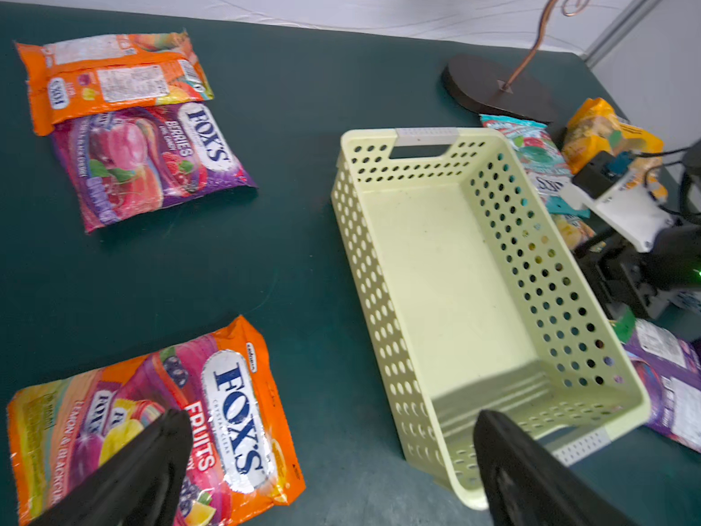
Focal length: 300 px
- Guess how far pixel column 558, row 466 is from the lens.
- around 0.07 metres
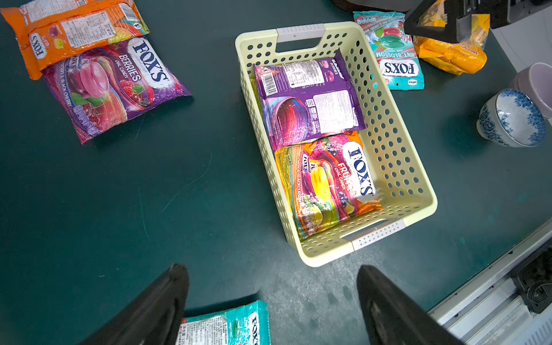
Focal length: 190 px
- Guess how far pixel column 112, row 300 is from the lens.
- around 0.24 metres
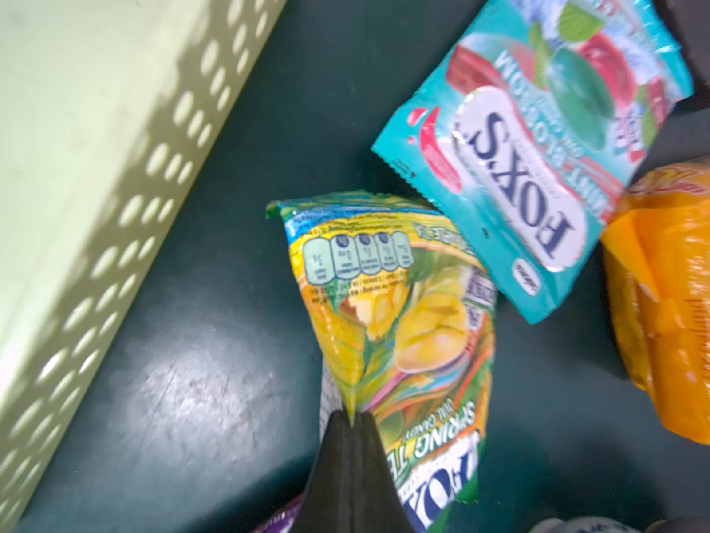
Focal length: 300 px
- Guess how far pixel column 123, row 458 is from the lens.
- around 0.14 metres
